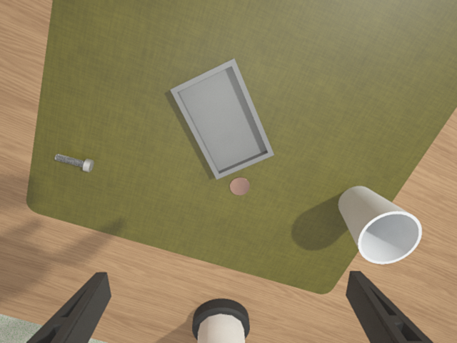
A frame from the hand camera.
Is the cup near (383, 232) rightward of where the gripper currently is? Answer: yes
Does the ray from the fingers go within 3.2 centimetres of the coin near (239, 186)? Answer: no
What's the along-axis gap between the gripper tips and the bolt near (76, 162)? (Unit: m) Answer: Around 0.229 metres to go.
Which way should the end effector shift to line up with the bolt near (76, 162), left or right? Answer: The bolt near (76, 162)? left.
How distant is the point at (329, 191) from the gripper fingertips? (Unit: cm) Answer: The fingertips are 29.2 centimetres from the point at (329, 191).
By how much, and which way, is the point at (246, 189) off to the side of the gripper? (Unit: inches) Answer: Should be 0.9 inches to the right.
